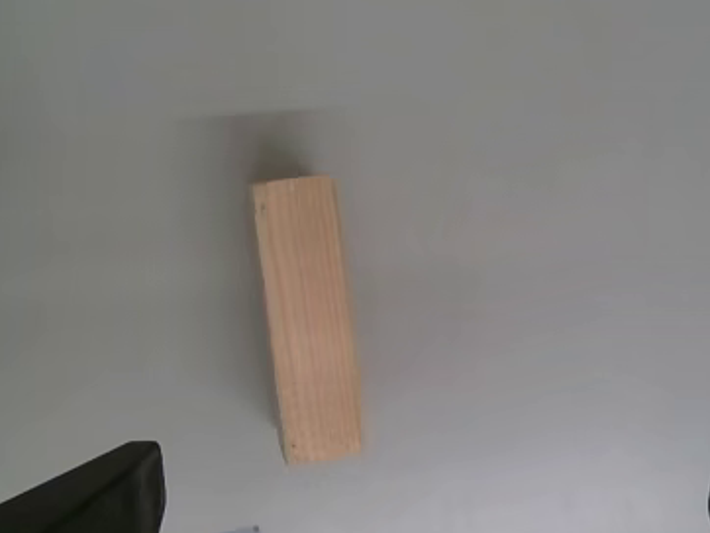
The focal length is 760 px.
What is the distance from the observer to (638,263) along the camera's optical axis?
415 mm

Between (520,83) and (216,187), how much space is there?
164 millimetres

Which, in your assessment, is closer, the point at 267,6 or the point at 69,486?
the point at 69,486

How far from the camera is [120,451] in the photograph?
0.330ft

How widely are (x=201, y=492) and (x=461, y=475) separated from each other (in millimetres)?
140

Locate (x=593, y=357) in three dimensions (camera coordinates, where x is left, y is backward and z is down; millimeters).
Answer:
(-132, -415, 51)

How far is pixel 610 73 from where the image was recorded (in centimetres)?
40.7

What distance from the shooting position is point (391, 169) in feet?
1.29

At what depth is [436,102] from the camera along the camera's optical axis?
394mm

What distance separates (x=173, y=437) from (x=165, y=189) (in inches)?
4.92

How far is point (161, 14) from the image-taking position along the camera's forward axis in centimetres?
37.3

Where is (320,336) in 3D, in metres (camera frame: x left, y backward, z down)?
(0.015, -0.330, 0.031)

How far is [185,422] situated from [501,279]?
0.18m

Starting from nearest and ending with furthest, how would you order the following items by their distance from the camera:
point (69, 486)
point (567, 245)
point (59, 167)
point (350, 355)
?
point (69, 486)
point (350, 355)
point (59, 167)
point (567, 245)

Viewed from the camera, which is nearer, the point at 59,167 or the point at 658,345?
the point at 59,167

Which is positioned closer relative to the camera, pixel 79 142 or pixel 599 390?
pixel 79 142

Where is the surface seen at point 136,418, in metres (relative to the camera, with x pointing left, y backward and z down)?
(0.110, -0.382, 0.077)

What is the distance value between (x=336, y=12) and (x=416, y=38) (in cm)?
4.2

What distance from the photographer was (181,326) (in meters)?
0.38

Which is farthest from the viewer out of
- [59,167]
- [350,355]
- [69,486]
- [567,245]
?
[567,245]

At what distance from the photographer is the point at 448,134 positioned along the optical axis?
0.40 meters

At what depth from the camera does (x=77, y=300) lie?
0.38 m

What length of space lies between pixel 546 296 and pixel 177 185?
200mm
